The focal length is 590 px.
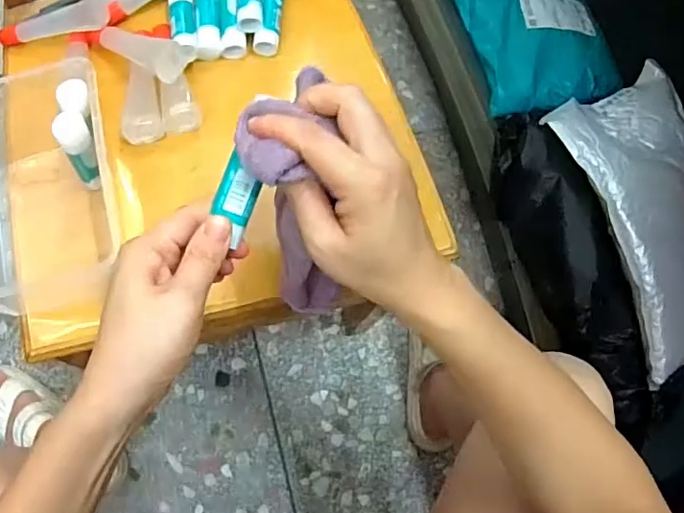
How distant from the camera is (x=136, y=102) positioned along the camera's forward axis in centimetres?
48.1

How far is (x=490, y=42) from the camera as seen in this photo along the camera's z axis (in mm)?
830

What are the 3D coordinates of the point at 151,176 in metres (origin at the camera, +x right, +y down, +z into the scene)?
(-0.156, -0.068, 0.466)

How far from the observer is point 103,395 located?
0.281 meters

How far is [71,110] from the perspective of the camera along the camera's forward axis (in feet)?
1.291

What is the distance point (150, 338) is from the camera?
0.287 metres

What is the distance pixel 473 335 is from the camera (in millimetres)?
331

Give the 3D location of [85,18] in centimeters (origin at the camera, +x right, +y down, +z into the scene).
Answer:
(-22.8, -22.4, 47.6)

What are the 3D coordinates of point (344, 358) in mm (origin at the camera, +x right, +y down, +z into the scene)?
(5, 151, 872)

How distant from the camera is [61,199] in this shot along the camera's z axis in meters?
0.466

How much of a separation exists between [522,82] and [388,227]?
0.615 metres

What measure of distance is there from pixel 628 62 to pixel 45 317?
904 mm

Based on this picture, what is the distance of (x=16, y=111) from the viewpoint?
47.4 centimetres

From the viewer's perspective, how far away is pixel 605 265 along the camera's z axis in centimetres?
65.2
